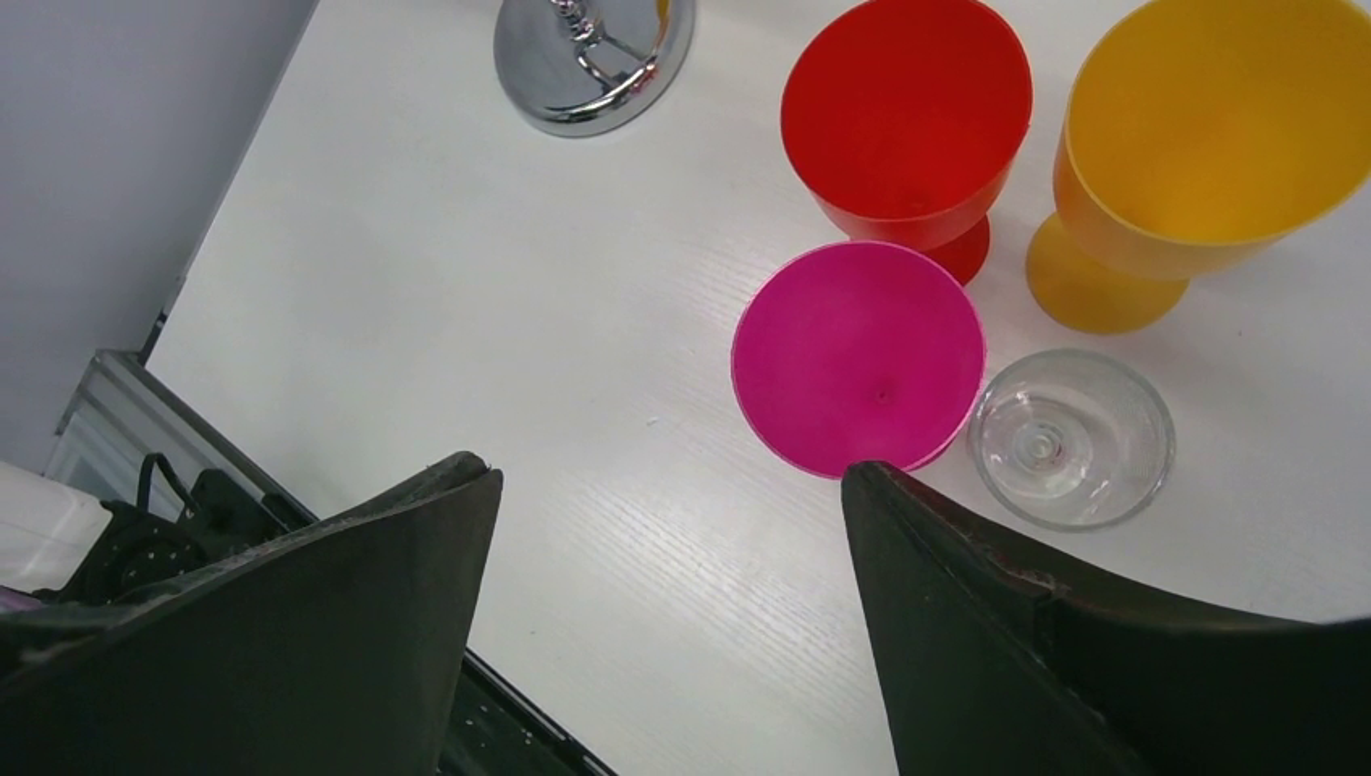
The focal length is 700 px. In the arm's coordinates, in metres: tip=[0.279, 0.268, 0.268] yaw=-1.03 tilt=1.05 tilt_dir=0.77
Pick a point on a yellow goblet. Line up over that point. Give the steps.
Yellow goblet: pixel (1216, 133)
Going straight down, the gripper lands at: (844, 476)
Gap right in the picture ≈ 0.154 m
Gap up in the picture ≈ 0.127 m
Picture right, in the arm's axes = (cos(yaw), sin(yaw)) = (cos(-1.03), sin(-1.03)) = (0.515, -0.857)
Picture up, in the arm's axes = (-sin(yaw), cos(yaw)) = (0.857, 0.515)
Move = gap right * picture right + gap up * picture up = 0.154 * (0.515, -0.857) + 0.127 * (0.857, 0.515) = (0.188, -0.067) m
New position = tip + move = (0.279, 0.268) + (0.188, -0.067) = (0.467, 0.201) m
Length of the move = sqrt(0.188^2 + (-0.067)^2) = 0.200 m
Lined up already (within 0.02 m)? 0.200 >= 0.02, so no
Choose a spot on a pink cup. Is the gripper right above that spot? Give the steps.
Pink cup: pixel (859, 340)
Going straight down, the gripper lands at: (844, 476)
Gap right in the picture ≈ 0.020 m
Gap up in the picture ≈ 0.059 m
Picture right, in the arm's axes = (cos(yaw), sin(yaw)) = (cos(-1.03), sin(-1.03)) = (0.515, -0.857)
Picture up, in the arm's axes = (-sin(yaw), cos(yaw)) = (0.857, 0.515)
Move = gap right * picture right + gap up * picture up = 0.020 * (0.515, -0.857) + 0.059 * (0.857, 0.515) = (0.061, 0.013) m
New position = tip + move = (0.279, 0.268) + (0.061, 0.013) = (0.340, 0.281) m
Length of the move = sqrt(0.061^2 + 0.013^2) = 0.062 m
Lined up (within 0.02 m)? 0.062 >= 0.02, so no
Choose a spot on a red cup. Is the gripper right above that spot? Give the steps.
Red cup: pixel (906, 104)
Going straight down, the gripper lands at: (844, 476)
Gap right in the picture ≈ 0.046 m
Gap up in the picture ≈ 0.150 m
Picture right, in the arm's axes = (cos(yaw), sin(yaw)) = (cos(-1.03), sin(-1.03)) = (0.515, -0.857)
Picture up, in the arm's axes = (-sin(yaw), cos(yaw)) = (0.857, 0.515)
Move = gap right * picture right + gap up * picture up = 0.046 * (0.515, -0.857) + 0.150 * (0.857, 0.515) = (0.152, 0.038) m
New position = tip + move = (0.279, 0.268) + (0.152, 0.038) = (0.431, 0.306) m
Length of the move = sqrt(0.152^2 + 0.038^2) = 0.157 m
Lined up (within 0.02 m)? 0.157 >= 0.02, so no
